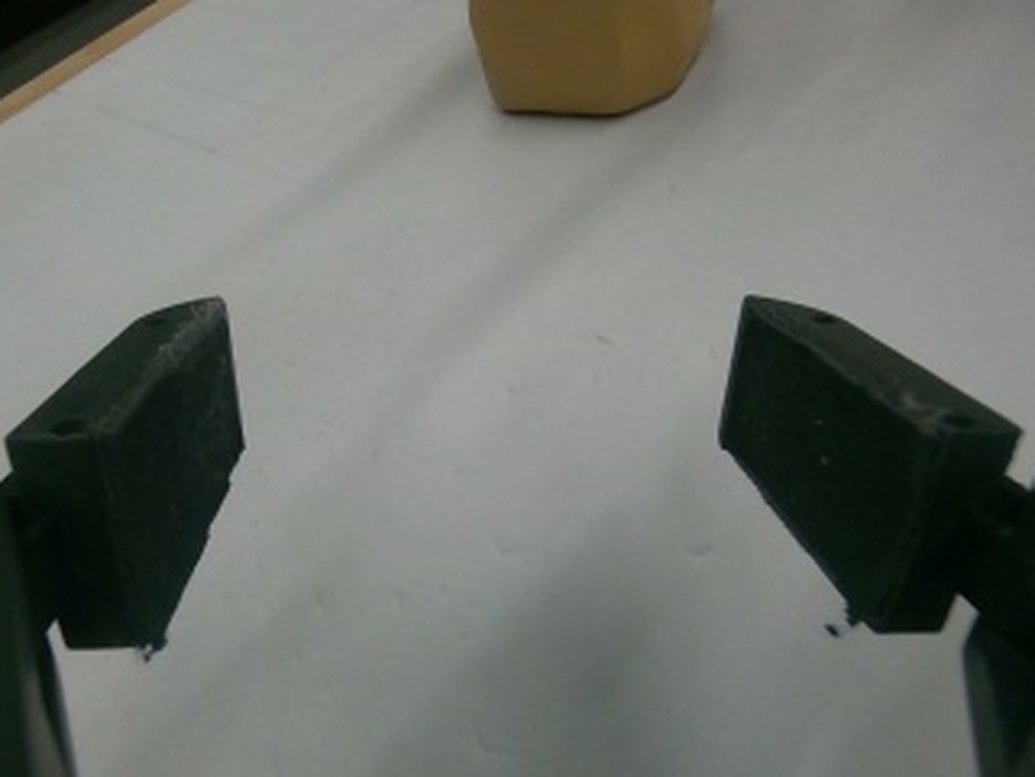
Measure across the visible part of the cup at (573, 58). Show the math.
Real span ≈ 6.4 cm
Edge pixels: (483, 58), (693, 58)
Span in the image = 693 − 483 = 210 px
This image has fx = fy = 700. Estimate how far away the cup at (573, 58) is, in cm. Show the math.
Depth = focal length × real span / span in the image = 700 × 6.4 / 210 = 21.3 cm
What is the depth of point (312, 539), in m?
0.15
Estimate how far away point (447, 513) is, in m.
0.15
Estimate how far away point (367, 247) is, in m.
0.21
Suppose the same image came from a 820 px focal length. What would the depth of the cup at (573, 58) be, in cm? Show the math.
Depth = focal length × real span / span in the image = 820 × 6.4 / 210 = 25.0 cm
